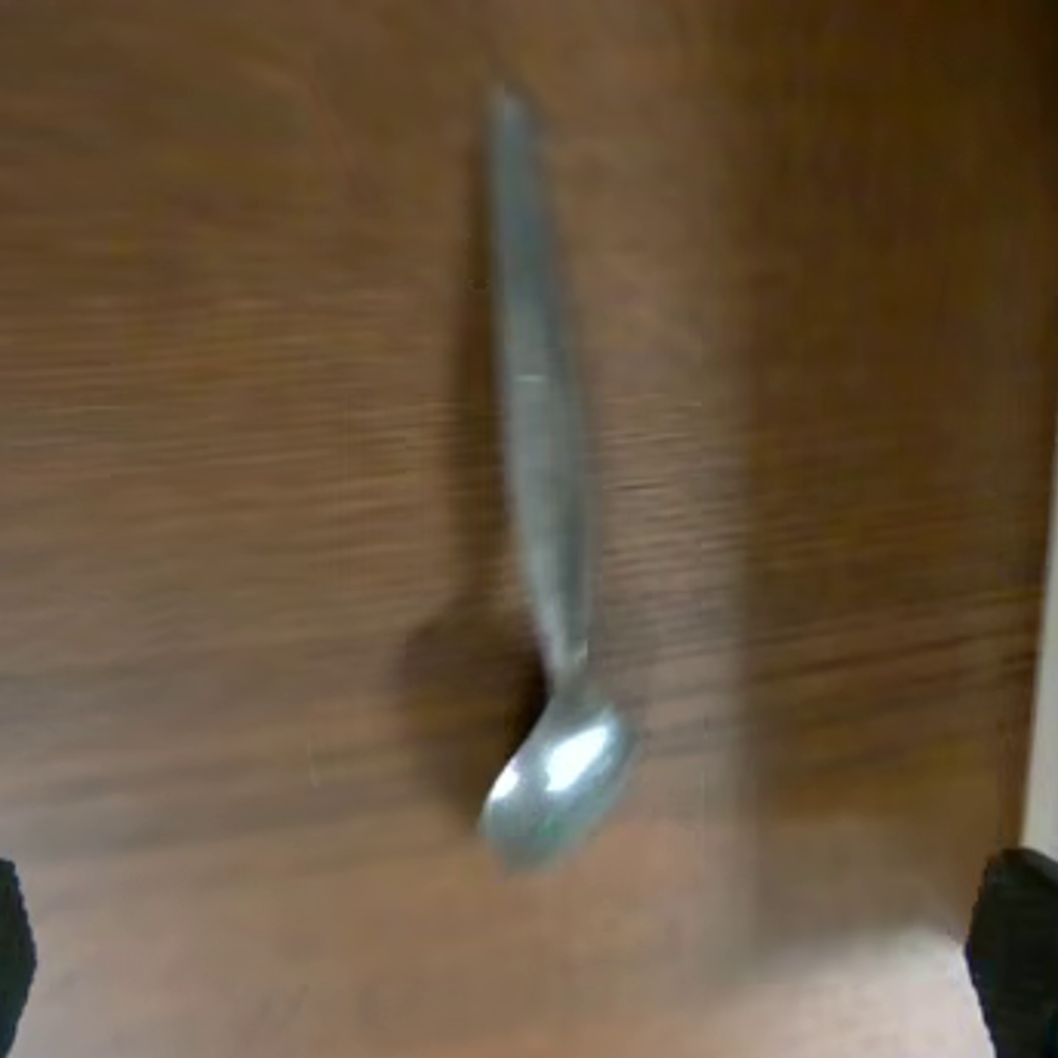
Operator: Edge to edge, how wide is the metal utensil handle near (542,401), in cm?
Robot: It measures about 1.3 centimeters.
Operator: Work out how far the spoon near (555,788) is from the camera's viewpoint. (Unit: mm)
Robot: Looks like 179 millimeters.
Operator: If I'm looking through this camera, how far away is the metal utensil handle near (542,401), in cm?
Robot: 16.0 centimeters or so.
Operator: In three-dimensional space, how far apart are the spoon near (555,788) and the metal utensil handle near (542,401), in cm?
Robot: They're about 6.9 centimeters apart.
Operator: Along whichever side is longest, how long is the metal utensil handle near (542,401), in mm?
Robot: It's 93 millimeters long.
